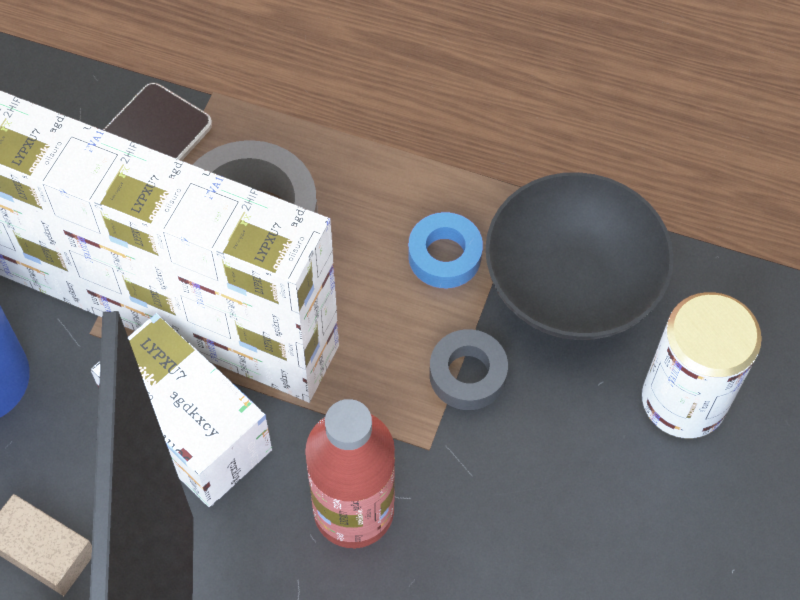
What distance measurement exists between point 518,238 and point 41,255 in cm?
37.3

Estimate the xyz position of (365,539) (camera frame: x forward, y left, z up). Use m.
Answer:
(1.064, 0.025, -0.174)

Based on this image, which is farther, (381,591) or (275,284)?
(381,591)

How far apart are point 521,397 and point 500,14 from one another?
1230 millimetres

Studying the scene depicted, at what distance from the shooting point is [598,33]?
2236mm

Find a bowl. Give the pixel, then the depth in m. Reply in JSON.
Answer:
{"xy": [579, 255], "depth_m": 1.185}

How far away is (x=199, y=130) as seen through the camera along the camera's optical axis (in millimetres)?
1232

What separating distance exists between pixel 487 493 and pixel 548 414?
0.264 feet

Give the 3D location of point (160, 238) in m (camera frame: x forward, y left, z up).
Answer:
(0.982, 0.160, 0.041)

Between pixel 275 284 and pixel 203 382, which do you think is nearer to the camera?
pixel 275 284

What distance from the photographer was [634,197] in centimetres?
116.2

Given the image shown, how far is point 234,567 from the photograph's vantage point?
107.1 cm

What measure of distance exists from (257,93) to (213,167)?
3.391 ft

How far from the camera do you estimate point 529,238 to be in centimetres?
118.4

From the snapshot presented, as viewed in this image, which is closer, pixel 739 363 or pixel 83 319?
pixel 739 363

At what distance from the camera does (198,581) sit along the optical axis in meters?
1.066

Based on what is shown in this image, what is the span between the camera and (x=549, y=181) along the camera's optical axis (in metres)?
1.170

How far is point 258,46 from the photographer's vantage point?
7.283 ft
